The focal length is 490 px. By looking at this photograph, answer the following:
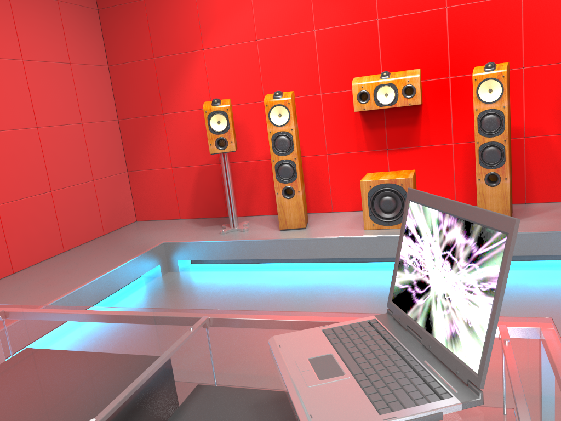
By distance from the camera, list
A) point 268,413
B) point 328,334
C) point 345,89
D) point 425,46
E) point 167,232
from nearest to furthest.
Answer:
point 268,413 → point 328,334 → point 425,46 → point 345,89 → point 167,232

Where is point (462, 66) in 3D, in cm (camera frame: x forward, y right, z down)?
(361, 135, -107)

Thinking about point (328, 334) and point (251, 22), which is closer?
point (328, 334)

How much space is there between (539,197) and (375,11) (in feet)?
6.16

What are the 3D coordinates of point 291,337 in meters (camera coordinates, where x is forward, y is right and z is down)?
(0.99, 0.02, 0.26)

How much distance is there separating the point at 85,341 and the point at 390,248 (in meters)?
2.46

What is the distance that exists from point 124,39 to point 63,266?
2171 millimetres

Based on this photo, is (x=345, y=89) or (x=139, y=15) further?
(x=139, y=15)

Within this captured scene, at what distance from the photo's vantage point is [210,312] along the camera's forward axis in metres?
1.22

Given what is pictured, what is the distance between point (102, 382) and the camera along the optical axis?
94 centimetres

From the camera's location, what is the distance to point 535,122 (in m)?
3.55

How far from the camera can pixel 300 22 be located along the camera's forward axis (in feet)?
12.8

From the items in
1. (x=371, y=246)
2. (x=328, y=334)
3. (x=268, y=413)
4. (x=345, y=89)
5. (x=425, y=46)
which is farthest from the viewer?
(x=345, y=89)

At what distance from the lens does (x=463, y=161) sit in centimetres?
376

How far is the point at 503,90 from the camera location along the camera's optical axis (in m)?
3.08

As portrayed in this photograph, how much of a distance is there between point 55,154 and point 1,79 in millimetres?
680

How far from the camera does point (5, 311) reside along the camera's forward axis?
1411 mm

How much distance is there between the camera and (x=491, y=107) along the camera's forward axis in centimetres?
314

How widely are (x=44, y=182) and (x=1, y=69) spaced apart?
855mm

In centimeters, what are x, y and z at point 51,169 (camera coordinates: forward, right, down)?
(384, -181, -33)

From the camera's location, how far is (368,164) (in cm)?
399

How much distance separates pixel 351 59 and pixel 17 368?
11.1 feet
